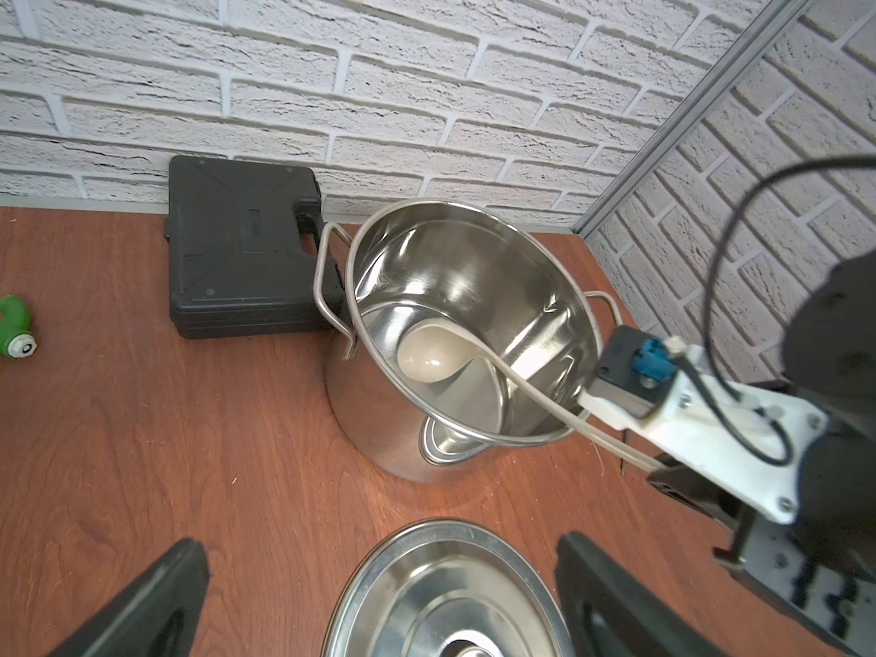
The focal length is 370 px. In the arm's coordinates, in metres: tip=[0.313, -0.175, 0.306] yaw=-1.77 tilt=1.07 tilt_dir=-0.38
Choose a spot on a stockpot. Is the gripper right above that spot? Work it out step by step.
Stockpot: at (464, 267)
Going straight down, the gripper lands at: (280, 580)
Error right in the image ≈ 0.168 m
Error up in the image ≈ 0.307 m
Image right, in the arm's axes = (cos(yaw), sin(yaw)) = (cos(-1.77), sin(-1.77)) = (-0.198, -0.980)
Image up, in the arm's axes = (-sin(yaw), cos(yaw)) = (0.980, -0.198)
Move = error right · image right + error up · image up = 0.168 · (-0.198, -0.980) + 0.307 · (0.980, -0.198) = (0.268, -0.225) m
Target = tip + move = (0.313, -0.175) + (0.268, -0.225) = (0.581, -0.400) m
Length of the move = √(0.268² + (-0.225)²) = 0.350 m
Lined up (within 0.02 m)? 0.350 ≥ 0.02, so no
